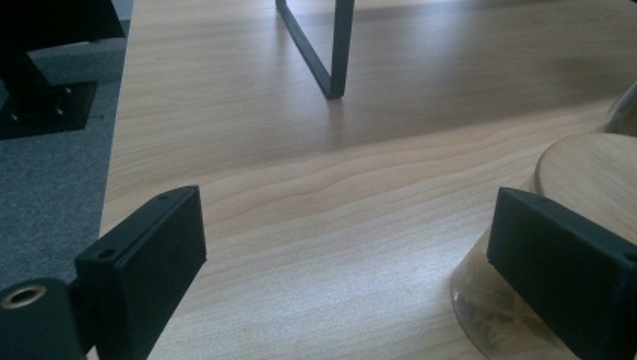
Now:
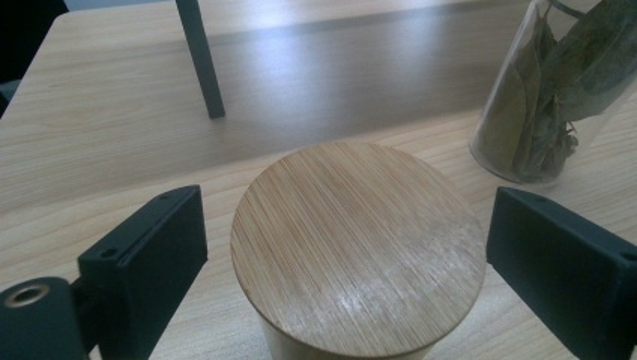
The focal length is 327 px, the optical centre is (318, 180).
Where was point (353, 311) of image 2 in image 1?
out of view
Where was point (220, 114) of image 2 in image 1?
[337, 96]
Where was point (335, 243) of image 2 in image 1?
out of view
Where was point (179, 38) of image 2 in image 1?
[269, 15]
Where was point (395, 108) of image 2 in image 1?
[507, 99]
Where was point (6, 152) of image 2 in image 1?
[138, 123]
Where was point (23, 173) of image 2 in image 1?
[161, 144]
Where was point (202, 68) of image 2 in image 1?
[338, 48]
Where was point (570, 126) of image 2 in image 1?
out of view
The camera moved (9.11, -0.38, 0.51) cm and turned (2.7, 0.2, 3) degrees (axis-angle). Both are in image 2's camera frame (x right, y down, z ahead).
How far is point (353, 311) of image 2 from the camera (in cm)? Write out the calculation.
In image 1: out of view, so can't triangulate
Estimated depth: about 7.4 cm
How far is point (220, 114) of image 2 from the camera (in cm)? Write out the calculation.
In image 1: (337, 96)
Lens distortion: small
Without the rotation = (337, 96) rotated by (-2.7, -0.2, -3) degrees = (332, 111)
Parallax in x = 332 - 220 = 112 px
Pixels from centre = 332 - 318 = 14 px
Depth = (focal length * move right - pixels from centre * move ahead) / parallax = (327 * 9.11 - 14 * 0.51) / 112 = (2978.97 - 7.14) / 112 = 2971.83 / 112 = 26.5 cm
